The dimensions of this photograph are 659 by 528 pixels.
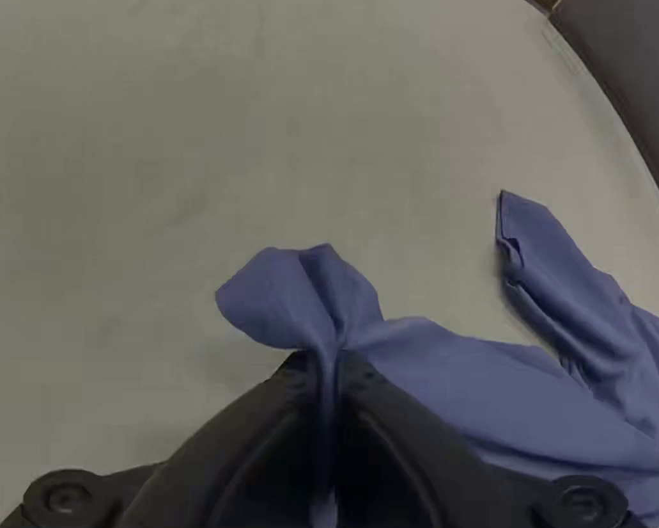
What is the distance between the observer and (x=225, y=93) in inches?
10.20

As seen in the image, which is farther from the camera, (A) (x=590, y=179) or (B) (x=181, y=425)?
(A) (x=590, y=179)

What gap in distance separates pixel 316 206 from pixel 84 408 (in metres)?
0.19

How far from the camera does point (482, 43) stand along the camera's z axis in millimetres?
503

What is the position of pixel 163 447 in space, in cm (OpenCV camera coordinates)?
(-8.3, 9.7, 16.2)

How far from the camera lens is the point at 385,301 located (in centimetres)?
24.1

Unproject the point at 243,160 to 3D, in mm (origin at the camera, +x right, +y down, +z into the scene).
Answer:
(-61, -72, 243)

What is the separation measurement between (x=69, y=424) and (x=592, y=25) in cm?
136.8

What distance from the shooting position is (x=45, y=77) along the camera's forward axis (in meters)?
0.20

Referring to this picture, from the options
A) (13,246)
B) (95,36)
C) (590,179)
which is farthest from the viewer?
(590,179)

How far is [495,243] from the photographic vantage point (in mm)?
307

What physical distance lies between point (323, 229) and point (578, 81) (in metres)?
0.84

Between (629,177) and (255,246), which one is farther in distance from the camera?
(629,177)

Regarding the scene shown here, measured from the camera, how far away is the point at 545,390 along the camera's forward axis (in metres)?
0.26

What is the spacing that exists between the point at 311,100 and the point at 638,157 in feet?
2.73

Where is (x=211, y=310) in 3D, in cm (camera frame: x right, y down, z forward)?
(-6.6, 2.8, 19.8)

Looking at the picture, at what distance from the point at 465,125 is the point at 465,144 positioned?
0.04 meters

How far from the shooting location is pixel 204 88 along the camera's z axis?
0.25m

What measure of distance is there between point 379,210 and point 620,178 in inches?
22.22

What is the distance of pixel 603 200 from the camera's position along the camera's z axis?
1.459 ft

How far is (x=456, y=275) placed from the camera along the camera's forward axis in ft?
0.90

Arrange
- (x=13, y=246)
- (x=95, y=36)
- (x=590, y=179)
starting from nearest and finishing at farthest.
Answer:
1. (x=13, y=246)
2. (x=95, y=36)
3. (x=590, y=179)
